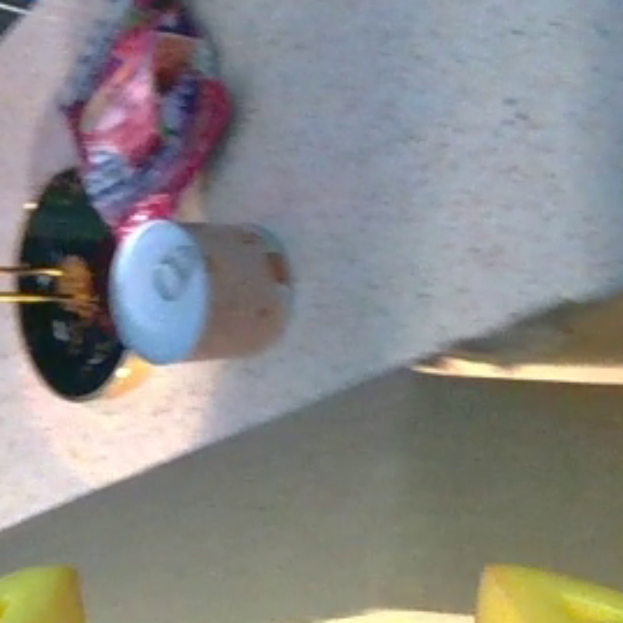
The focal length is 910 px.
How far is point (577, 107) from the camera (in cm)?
37.1
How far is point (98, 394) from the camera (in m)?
0.575
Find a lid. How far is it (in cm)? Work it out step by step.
Location: (160, 283)
Endpoints: (159, 221), (159, 362)
Apparent span = 362 - 221 = 141 px
True span ≈ 7.2 cm
Depth = focal length * true span / apparent span = 910 * 7.2 / 141 = 46.5 cm
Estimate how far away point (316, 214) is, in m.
0.472
